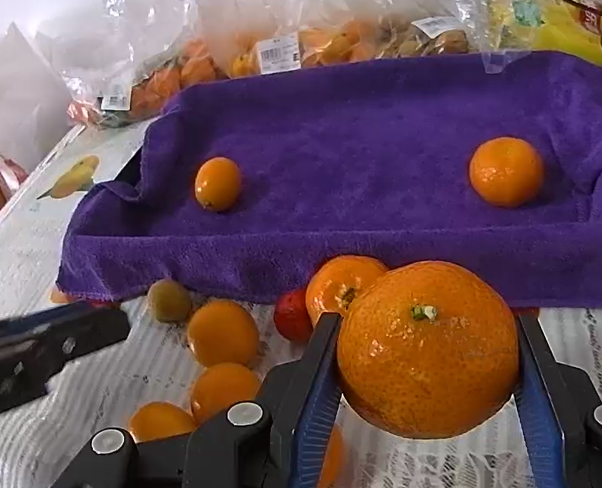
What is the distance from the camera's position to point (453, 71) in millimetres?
332

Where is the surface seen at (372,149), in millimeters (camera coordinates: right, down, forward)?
(49, -66, 322)

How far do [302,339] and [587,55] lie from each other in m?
0.330

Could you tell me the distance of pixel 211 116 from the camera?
0.408 meters

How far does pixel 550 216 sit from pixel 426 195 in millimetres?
75

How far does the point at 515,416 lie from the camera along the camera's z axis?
0.166 meters

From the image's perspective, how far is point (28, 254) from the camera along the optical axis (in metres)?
0.370

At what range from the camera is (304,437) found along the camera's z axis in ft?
0.264

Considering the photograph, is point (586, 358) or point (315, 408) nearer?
point (315, 408)

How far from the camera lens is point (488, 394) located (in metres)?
0.089

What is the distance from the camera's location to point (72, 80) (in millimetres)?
474

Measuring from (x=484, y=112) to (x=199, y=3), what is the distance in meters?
0.252

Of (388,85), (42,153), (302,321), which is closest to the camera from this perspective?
(302,321)

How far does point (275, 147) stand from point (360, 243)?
17.4cm

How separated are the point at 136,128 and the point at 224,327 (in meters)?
0.339

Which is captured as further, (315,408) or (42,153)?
(42,153)

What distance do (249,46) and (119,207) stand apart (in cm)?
24.3

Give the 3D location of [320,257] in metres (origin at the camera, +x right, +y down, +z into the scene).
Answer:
(0.009, 0.006, 0.221)

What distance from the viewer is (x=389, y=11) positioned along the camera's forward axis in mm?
383

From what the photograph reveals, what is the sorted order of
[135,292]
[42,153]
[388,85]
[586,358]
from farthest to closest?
[42,153] > [388,85] > [135,292] > [586,358]

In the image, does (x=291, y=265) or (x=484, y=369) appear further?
(x=291, y=265)

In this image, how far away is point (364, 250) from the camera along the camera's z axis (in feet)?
0.692

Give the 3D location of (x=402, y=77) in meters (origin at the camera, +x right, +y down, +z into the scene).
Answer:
(0.077, -0.133, 0.351)
